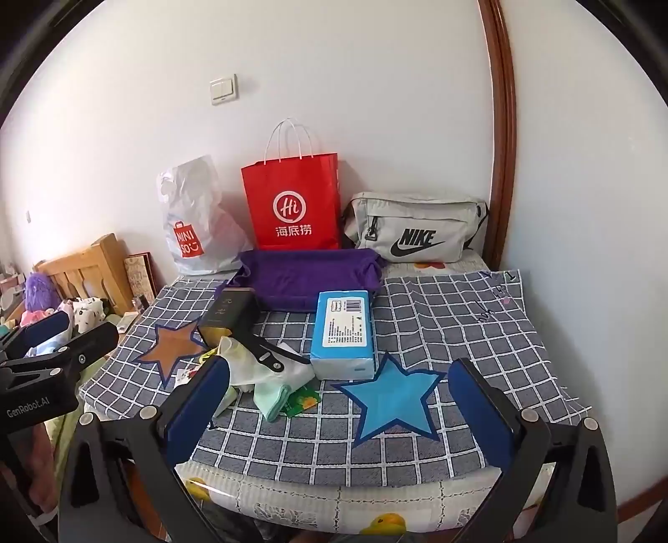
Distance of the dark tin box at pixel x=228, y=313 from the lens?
approx. 42.7cm
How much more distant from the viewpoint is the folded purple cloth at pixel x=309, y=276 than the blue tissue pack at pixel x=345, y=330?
approx. 23.8cm
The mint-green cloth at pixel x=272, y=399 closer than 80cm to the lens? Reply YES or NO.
YES
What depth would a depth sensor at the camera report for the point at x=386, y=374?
approx. 37.6cm
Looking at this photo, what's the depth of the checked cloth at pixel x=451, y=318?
approx. 46.5cm
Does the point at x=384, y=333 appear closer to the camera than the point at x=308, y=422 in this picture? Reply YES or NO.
NO
